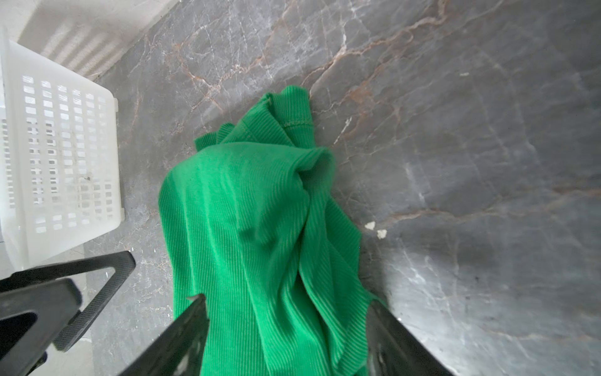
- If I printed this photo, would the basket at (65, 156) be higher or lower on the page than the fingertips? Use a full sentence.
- The basket at (65, 156) is higher in the photo.
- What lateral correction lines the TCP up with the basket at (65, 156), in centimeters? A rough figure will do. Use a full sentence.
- Seen from the wrist camera, the basket at (65, 156) is offset from the fingertips by 27 centimeters left.
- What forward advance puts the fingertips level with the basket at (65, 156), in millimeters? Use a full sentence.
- Ignoring sideways offset, the basket at (65, 156) is ahead of the fingertips along the gripper's axis by 185 millimeters.
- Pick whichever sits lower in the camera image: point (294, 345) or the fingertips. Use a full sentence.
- Point (294, 345) is lower in the camera image.
